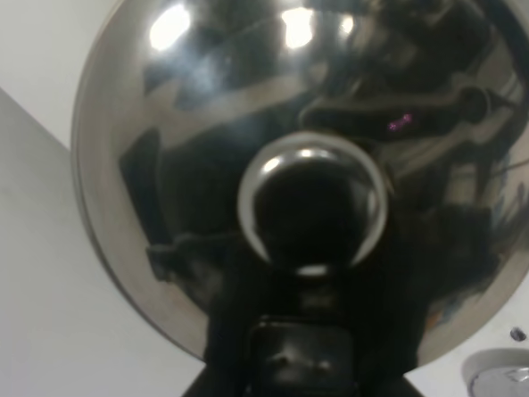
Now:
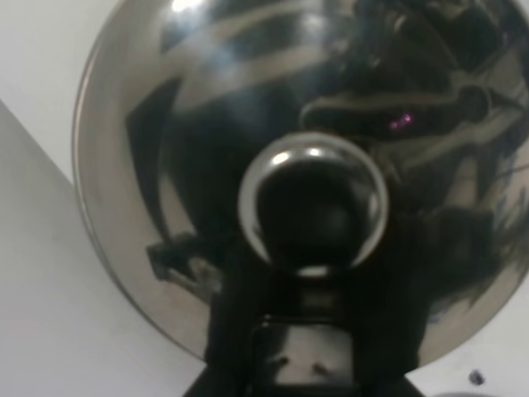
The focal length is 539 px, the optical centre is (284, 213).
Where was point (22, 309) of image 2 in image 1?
[68, 301]
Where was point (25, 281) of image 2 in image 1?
[67, 275]
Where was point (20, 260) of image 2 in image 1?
[60, 256]
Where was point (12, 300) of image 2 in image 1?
[57, 294]
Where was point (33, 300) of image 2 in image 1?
[77, 292]
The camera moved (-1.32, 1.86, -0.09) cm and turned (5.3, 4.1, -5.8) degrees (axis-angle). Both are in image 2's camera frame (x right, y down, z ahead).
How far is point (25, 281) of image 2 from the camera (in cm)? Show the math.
In image 1: (67, 275)
Lens distortion: small
Corrected for the turn = (67, 275) rotated by (-5.3, -4.1, 5.8) degrees = (9, 304)
Parallax in y = 304 - 281 = 23 px
Pixels from centre = 304 - 213 = 91 px
Depth = (focal length × move down - pixels from centre × move ahead) / parallax = (539 × 1.86 - 91 × (-0.09)) / 23 = (1002.54 - (-8.19)) / 23 = 1010.73 / 23 = 43.9 cm
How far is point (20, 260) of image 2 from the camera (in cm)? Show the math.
In image 1: (60, 256)
Lens distortion: small
Corrected for the turn = (60, 256) rotated by (-5.3, -4.1, 5.8) degrees = (5, 283)
Parallax in y = 283 - 260 = 23 px
Pixels from centre = 283 - 213 = 70 px
Depth = (focal length × move down - pixels from centre × move ahead) / parallax = (539 × 1.86 - 70 × (-0.09)) / 23 = (1002.54 - (-6.3)) / 23 = 1008.84 / 23 = 43.9 cm
